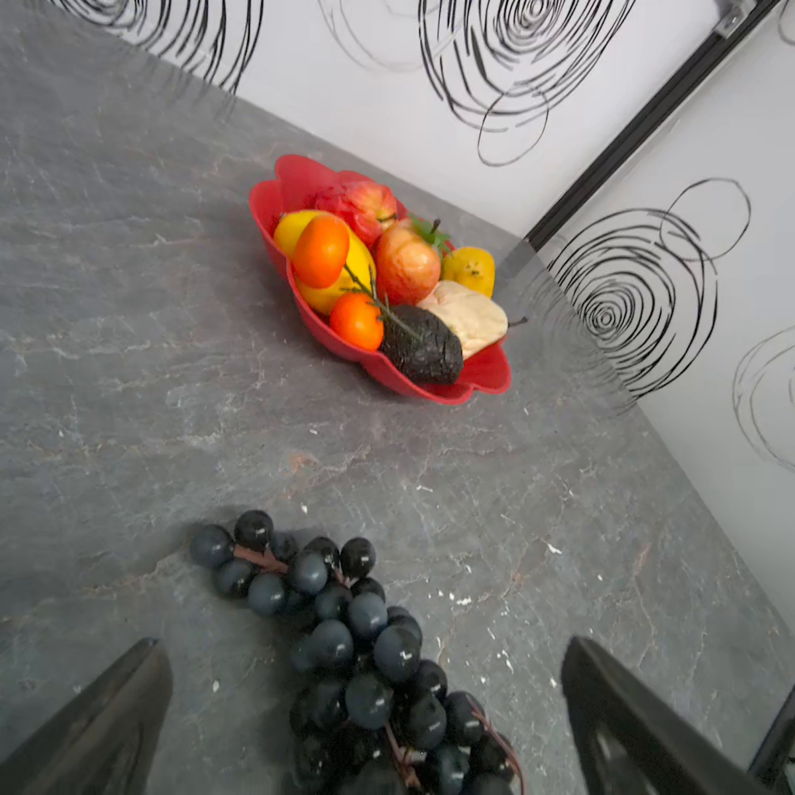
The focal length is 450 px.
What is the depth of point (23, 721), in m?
0.15
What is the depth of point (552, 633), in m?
0.32
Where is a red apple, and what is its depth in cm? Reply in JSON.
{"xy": [361, 203], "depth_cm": 35.4}
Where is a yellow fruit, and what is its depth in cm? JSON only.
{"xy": [467, 266], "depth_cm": 39.7}
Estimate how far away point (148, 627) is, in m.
0.18
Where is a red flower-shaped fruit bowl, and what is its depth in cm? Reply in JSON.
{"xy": [303, 177], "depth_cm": 37.5}
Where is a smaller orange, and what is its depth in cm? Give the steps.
Pixel: (356, 324)
Opposite edges: (334, 306), (383, 331)
Size in pixels = sqrt((383 - 334)^2 + (331 - 306)^2) = 55 px
Actual size: about 3.7 cm
Depth = focal length * actual size / size in pixels = 450 * 3.7 / 55 = 30.3 cm
